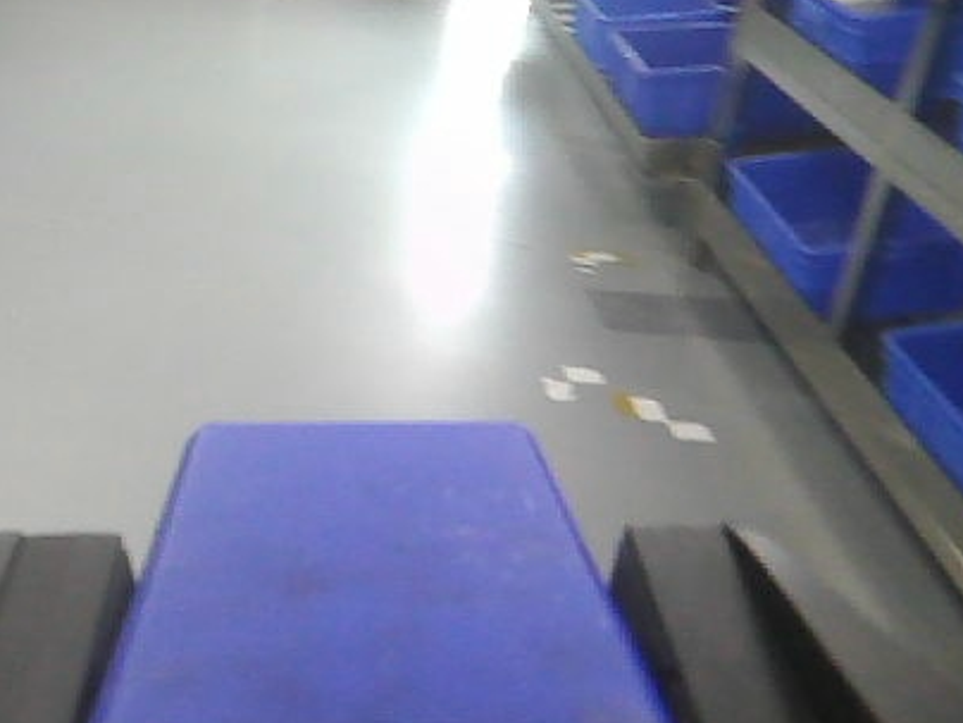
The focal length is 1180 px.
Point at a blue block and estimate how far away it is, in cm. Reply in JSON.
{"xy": [382, 690], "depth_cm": 8.4}
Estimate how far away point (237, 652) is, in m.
0.09
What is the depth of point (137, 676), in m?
0.09
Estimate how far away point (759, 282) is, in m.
2.30
